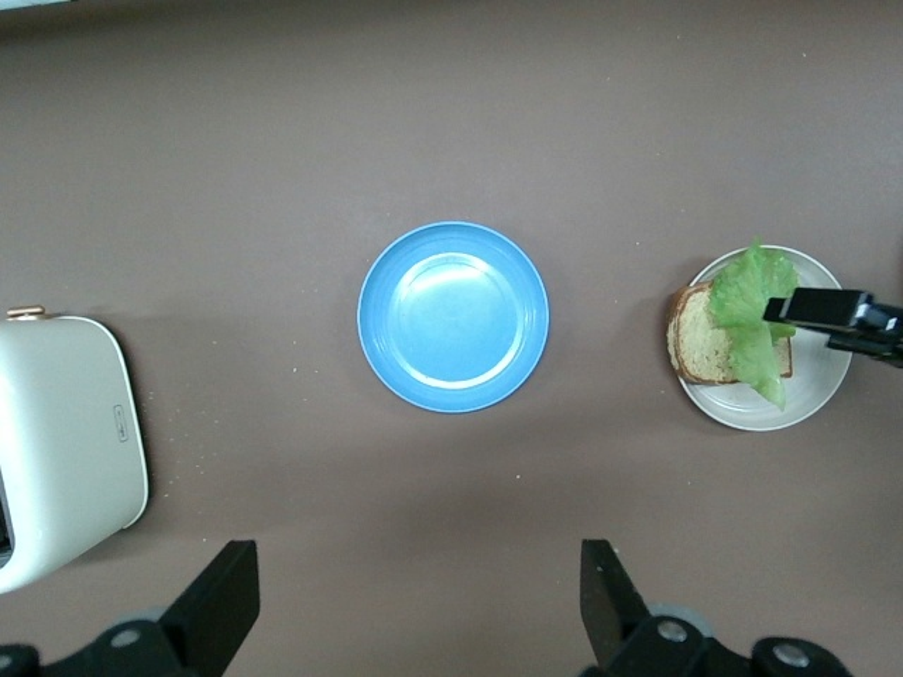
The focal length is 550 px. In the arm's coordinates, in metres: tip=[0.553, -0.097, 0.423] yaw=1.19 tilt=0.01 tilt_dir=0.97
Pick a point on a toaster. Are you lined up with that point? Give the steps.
Toaster: pixel (64, 423)
Going straight down, the gripper lands at: (443, 366)
Offset right in the picture ≈ -0.328 m
Offset up in the picture ≈ -0.028 m
Picture right, in the arm's axes = (cos(yaw), sin(yaw)) = (cos(1.19), sin(1.19)) = (0.372, 0.928)
Picture up, in the arm's axes = (-sin(yaw), cos(yaw)) = (-0.928, 0.372)
Move = offset right × picture right + offset up × picture up = -0.328 × (0.372, 0.928) + (-0.028) × (-0.928, 0.372) = (-0.096, -0.315) m
Goal = tip + move = (0.553, -0.097) + (-0.096, -0.315) = (0.457, -0.412) m
Distance to move = √((-0.096)² + (-0.315)²) = 0.329 m
Lined up (within 0.02 m)? 0.329 ≥ 0.02, so no
